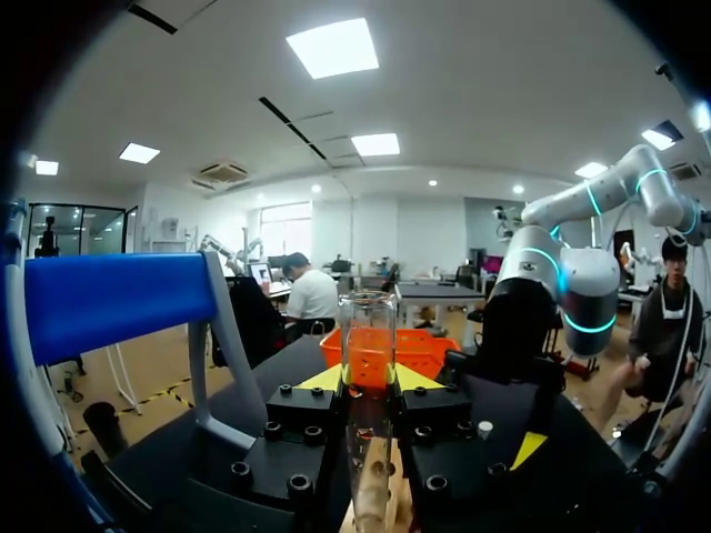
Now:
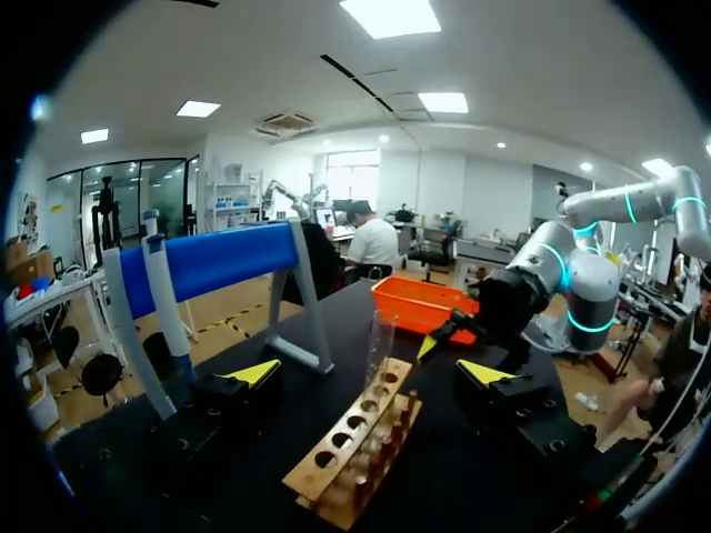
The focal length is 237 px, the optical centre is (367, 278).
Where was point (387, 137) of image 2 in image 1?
[319, 187]
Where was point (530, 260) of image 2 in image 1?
[525, 268]
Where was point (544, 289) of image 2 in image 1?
[550, 296]
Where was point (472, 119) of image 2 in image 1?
[403, 160]
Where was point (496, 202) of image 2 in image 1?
[431, 241]
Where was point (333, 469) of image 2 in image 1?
out of view
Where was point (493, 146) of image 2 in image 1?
[425, 184]
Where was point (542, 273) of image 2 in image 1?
[543, 279]
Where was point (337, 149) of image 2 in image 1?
[270, 203]
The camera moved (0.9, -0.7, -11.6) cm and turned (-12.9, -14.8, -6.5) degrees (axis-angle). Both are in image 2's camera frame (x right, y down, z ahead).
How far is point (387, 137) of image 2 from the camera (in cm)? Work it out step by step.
Match in image 1: (319, 187)
Lens distortion: too large to triangulate
Estimated depth ≈ 405.6 cm
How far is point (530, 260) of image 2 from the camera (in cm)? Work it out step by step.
Match in image 1: (525, 268)
Lens distortion: too large to triangulate
Estimated depth ≈ 30.7 cm
